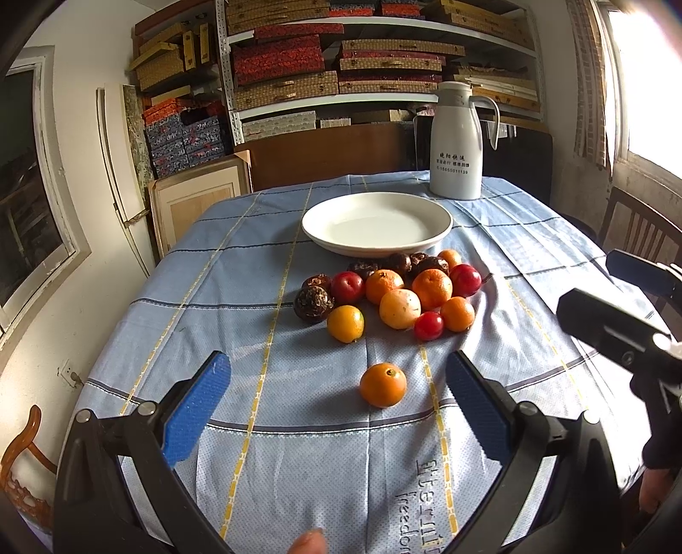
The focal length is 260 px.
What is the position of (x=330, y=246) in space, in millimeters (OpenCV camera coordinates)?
(-9, -48, 368)

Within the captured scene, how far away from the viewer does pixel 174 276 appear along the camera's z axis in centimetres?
40.8

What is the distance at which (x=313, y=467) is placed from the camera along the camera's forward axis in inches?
6.26

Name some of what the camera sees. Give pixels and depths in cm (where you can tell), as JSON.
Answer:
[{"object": "wooden chair", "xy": [640, 232]}, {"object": "white thermos jug", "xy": [456, 141], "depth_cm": 50.6}, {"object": "empty white plate", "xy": [377, 223], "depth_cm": 47.7}]

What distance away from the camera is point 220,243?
1.641 ft

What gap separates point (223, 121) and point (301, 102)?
46.3 centimetres

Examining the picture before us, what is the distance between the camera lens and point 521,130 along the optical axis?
1.199m

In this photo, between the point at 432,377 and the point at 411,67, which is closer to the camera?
the point at 432,377

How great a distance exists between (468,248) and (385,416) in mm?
310

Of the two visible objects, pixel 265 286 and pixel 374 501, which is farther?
pixel 265 286

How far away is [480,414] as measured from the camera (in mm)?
76

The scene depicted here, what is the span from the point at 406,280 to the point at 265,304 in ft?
0.596

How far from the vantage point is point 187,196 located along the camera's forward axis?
122.9cm

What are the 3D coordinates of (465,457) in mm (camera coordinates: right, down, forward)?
(94, 130, 144)

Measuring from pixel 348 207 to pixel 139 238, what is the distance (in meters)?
1.353

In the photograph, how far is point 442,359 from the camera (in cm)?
23.3

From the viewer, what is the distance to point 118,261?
1023mm

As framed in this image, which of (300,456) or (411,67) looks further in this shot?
(411,67)
